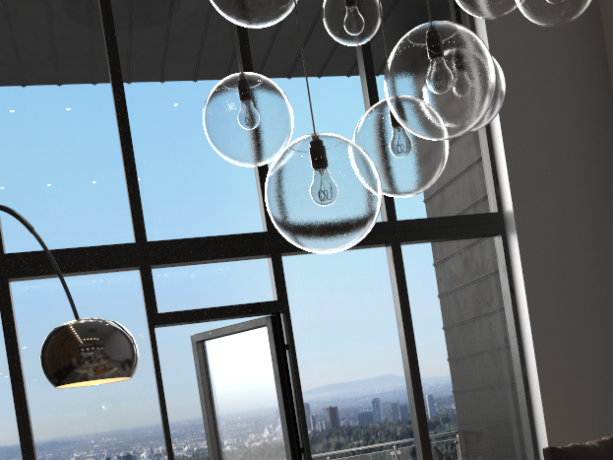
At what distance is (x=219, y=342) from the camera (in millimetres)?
6249

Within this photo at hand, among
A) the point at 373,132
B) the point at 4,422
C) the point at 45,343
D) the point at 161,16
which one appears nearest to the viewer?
the point at 373,132

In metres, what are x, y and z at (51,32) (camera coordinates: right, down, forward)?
(-1.61, -1.22, 6.03)

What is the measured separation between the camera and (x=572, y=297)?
6.13 meters

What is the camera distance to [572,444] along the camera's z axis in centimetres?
474

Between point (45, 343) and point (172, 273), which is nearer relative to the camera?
point (45, 343)

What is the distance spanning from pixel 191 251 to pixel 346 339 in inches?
47.3

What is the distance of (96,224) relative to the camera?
19.0 ft

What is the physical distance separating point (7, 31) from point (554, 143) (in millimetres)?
3736

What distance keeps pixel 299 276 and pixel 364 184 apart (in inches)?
169

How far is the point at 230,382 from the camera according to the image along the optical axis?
6.16 meters

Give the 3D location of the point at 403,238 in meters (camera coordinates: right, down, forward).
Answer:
(0.68, 0.06, 6.13)

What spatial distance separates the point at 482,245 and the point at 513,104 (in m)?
1.01

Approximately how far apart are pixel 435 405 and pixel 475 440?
15.9 inches

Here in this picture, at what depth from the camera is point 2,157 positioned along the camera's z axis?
5769 mm

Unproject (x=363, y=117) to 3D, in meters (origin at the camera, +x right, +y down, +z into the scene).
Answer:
(0.14, -0.26, 2.16)

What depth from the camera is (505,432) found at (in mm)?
6072

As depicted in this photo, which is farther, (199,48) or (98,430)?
(199,48)

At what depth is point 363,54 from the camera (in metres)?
6.37

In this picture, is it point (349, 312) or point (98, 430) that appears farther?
point (349, 312)

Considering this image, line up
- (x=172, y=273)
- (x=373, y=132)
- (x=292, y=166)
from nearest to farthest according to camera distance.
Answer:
(x=292, y=166)
(x=373, y=132)
(x=172, y=273)

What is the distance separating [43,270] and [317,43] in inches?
96.8

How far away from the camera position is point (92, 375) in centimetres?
284
